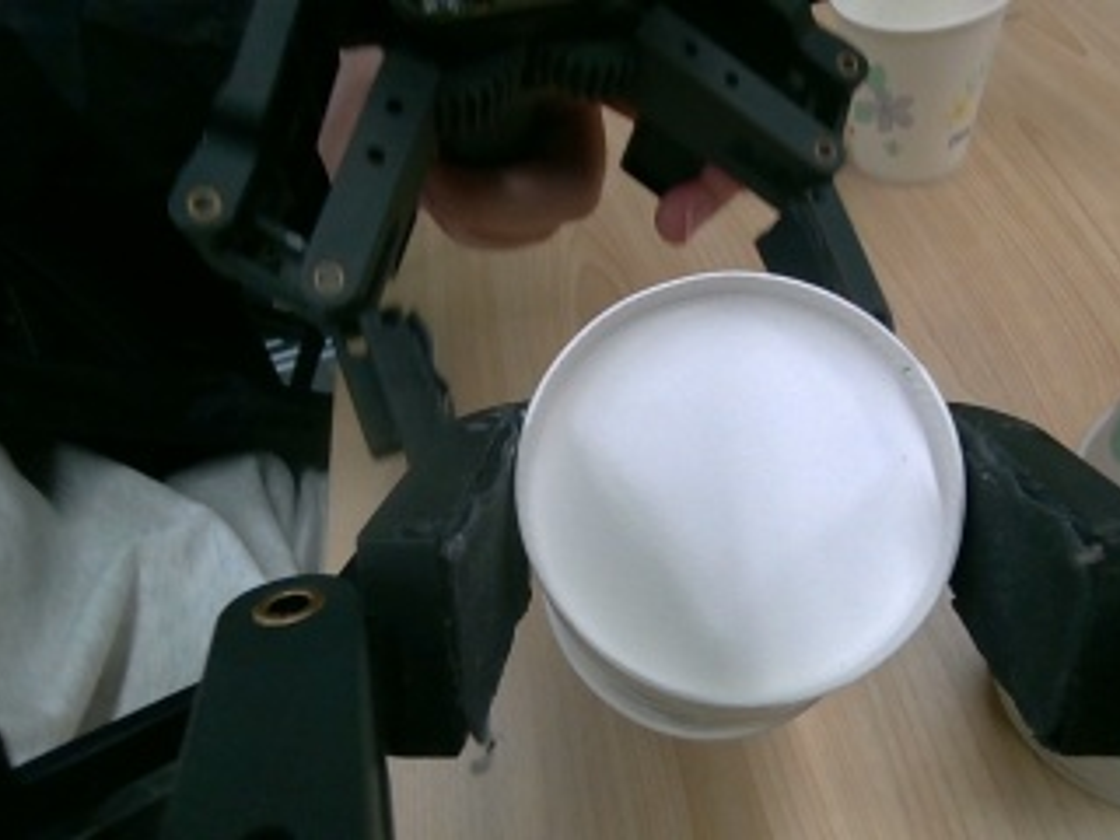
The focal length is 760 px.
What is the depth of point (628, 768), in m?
0.228
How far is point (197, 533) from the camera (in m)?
0.276
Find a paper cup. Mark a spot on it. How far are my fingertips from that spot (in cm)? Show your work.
Where the fingertips would meet: pixel (730, 463), depth ≈ 11.2 cm
Paper cup: pixel (740, 491), depth ≈ 8.9 cm
Forward = object depth - fingertip depth = 8.9 - 11.2 = -2.3 cm
Right of the fingertips ≈ -0.1 cm
Down from the fingertips ≈ 0.2 cm
Total distance = sqrt(forward^2 + right^2 + down^2) = sqrt((-2.3)^2 + (-0.1)^2 + 0.2^2) = 2.3 cm
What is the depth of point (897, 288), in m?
0.320
